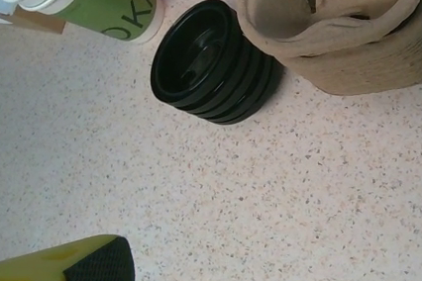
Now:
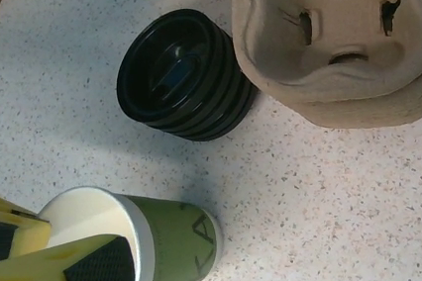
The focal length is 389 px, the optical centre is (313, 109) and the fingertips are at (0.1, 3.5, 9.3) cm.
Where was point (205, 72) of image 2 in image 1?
[223, 51]
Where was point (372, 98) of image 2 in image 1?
[364, 46]
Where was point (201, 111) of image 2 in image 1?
[222, 90]
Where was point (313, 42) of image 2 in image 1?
[317, 9]
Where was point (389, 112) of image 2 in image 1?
[390, 66]
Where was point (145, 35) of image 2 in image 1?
[175, 27]
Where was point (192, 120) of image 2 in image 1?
[214, 99]
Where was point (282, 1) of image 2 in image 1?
out of view
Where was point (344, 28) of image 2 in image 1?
out of view
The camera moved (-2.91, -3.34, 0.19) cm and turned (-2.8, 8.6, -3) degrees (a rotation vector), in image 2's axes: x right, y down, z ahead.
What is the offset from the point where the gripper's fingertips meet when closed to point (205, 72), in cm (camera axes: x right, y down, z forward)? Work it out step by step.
In image 1: (223, 51)
Lens distortion: small
Corrected for the turn = (223, 51) rotated by (2.8, -8.6, 3) degrees = (162, 22)
Parallax in y = 22 - 72 = -50 px
Pixels from centre = 22 - 109 = -87 px
Depth = (focal length * move down - pixels from centre * move ahead) / parallax = (389 * (-3.34) - (-87) * 0.19) / (-50) = (-1299.26 - (-16.53)) / (-50) = -1282.73 / (-50) = 25.7 cm
Right of the camera = (x - centre x) * depth / focal length = (205 - 313) * 25.7 / 389 = -7.1 cm
Down from the camera = (y - centre y) * depth / focal length = (72 - 109) * 25.7 / 389 = -2.4 cm
From the fingertips = (right, down, depth) - fingertips = (-7.1, -2.4, 25.7) - (0.1, 3.5, 9.3) = (-7.2, -5.9, 16.4) cm
Between the fingers? no
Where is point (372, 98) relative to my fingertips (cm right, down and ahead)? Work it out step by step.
In image 1: (364, 46)
Lens distortion: small
Corrected for the turn = (364, 46) rotated by (2.8, -8.6, 3) degrees = (309, 28)
Parallax in y = 28 - 98 = -70 px
Pixels from centre = 28 - 109 = -81 px
Depth = (focal length * move down - pixels from centre * move ahead) / parallax = (389 * (-3.34) - (-81) * 0.19) / (-70) = (-1299.26 - (-15.39)) / (-70) = -1283.87 / (-70) = 18.3 cm
Right of the camera = (x - centre x) * depth / focal length = (372 - 313) * 18.3 / 389 = 2.8 cm
Down from the camera = (y - centre y) * depth / focal length = (98 - 109) * 18.3 / 389 = -0.5 cm
From the fingertips = (right, down, depth) - fingertips = (2.8, -0.5, 18.3) - (0.1, 3.5, 9.3) = (2.7, -4.0, 9.0) cm
Between the fingers? no
